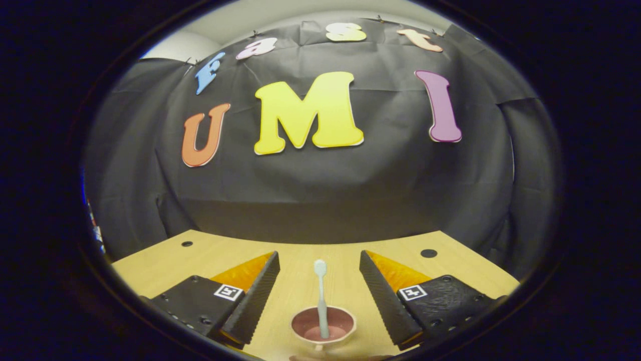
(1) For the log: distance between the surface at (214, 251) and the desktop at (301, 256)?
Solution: 30.5 cm
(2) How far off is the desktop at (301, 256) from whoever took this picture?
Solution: 43.0 cm
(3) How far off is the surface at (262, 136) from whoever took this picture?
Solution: 48.1 cm
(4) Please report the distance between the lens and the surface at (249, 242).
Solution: 50.5 cm
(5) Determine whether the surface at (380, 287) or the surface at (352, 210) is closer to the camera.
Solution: the surface at (380, 287)
